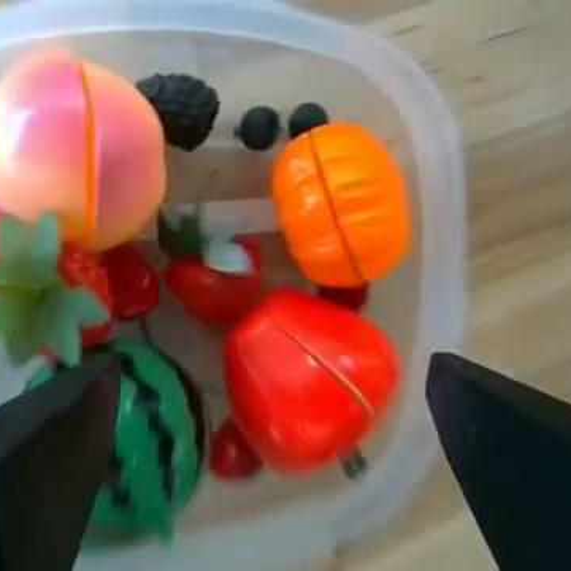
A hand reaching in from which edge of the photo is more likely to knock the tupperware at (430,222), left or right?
Right
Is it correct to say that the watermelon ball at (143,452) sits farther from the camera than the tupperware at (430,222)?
No
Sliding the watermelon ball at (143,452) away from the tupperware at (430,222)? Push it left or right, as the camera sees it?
Left
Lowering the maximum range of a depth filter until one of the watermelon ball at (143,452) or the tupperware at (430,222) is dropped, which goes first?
The tupperware
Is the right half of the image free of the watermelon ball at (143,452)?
Yes
